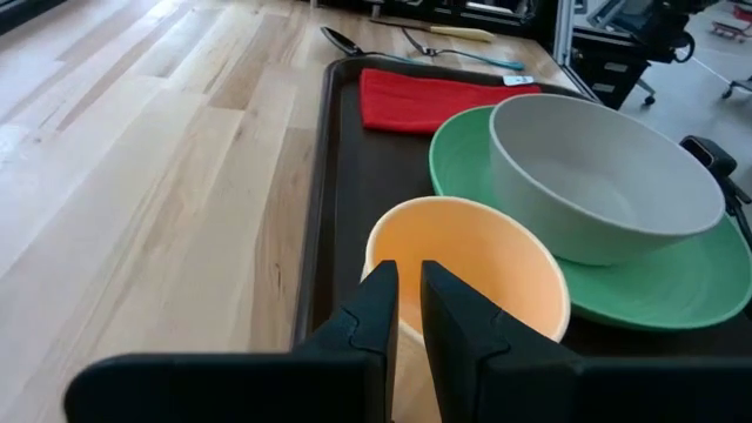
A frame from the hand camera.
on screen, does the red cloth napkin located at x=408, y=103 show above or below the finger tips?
Above
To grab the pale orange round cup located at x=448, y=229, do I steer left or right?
Right
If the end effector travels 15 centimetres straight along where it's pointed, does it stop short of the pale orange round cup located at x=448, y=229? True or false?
False
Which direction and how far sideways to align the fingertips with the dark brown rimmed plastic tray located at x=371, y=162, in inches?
Left: 0.7 inches
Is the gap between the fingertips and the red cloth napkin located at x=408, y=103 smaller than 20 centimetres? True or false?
False
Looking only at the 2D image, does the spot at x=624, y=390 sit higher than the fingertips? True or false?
False
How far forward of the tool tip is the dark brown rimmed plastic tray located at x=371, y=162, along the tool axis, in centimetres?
25.3 centimetres
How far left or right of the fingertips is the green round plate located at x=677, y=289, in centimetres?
Right: 20.7 centimetres
